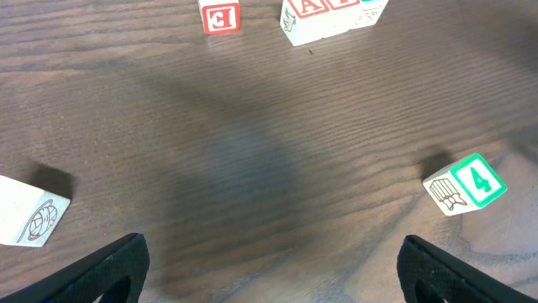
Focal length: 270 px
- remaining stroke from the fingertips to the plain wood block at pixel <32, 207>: 46 mm
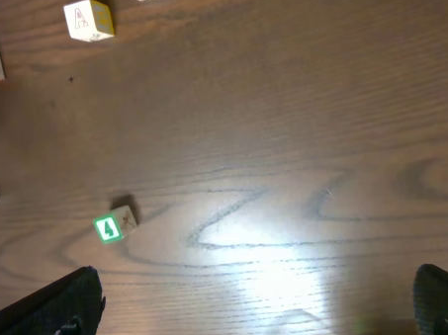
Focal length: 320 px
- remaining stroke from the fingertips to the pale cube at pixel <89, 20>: 263 mm
